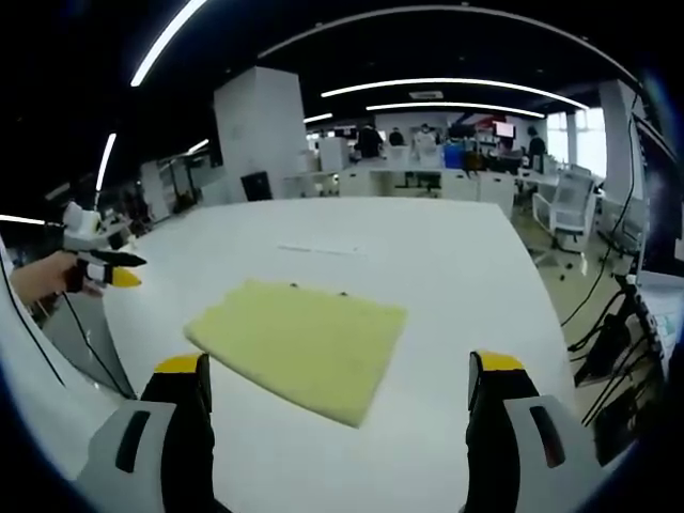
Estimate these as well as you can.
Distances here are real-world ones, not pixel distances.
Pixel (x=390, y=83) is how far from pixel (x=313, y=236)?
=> Approximately 513.4 centimetres.
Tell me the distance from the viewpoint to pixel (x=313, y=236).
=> Approximately 74.7 centimetres.
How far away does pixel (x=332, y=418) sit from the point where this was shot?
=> Approximately 21.9 centimetres.
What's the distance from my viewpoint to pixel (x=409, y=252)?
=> Approximately 56.1 centimetres.
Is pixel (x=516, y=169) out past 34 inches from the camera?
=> Yes.
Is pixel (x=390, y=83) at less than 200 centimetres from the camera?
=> No.
